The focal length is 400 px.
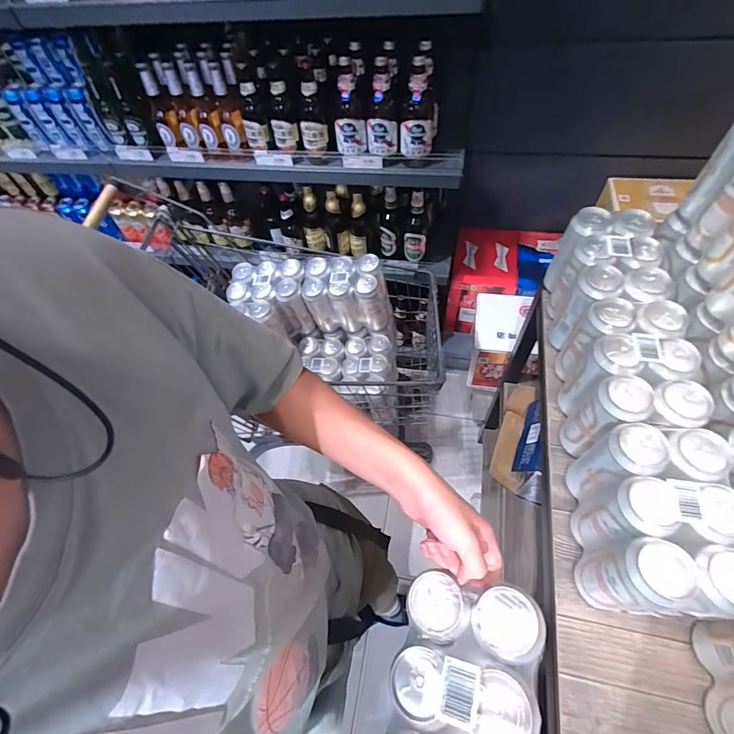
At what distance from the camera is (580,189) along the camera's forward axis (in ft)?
4.717

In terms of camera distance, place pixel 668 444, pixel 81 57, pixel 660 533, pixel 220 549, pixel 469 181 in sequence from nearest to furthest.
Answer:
pixel 220 549, pixel 660 533, pixel 668 444, pixel 81 57, pixel 469 181

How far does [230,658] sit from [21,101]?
1.516 metres

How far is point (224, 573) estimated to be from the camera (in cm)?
27.6

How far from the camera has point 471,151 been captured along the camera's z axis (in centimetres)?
142.6

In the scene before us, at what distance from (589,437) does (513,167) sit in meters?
1.239

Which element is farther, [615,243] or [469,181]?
[469,181]

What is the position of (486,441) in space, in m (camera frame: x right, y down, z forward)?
(0.431, 0.267, 1.428)

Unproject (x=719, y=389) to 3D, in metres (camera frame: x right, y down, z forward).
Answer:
(0.458, 0.030, 0.517)

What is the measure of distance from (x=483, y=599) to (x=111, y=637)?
314 mm

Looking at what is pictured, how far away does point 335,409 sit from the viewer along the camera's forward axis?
1.431ft

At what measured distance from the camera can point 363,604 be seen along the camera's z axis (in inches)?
26.81

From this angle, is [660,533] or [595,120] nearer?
[660,533]

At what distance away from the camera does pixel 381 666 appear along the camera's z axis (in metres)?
1.246

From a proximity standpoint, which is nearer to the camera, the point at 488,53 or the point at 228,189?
the point at 488,53

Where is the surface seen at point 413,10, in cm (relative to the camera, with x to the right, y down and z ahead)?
(8.5, -64.9, 72.4)

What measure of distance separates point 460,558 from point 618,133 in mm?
1462

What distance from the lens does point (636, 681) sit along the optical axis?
0.485 metres

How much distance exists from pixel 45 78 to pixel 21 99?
0.090 m

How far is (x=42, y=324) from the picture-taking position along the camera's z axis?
20.4 centimetres

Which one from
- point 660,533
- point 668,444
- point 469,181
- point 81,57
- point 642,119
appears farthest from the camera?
point 469,181

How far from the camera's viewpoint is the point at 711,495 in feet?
1.415

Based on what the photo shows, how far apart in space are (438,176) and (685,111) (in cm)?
79.8
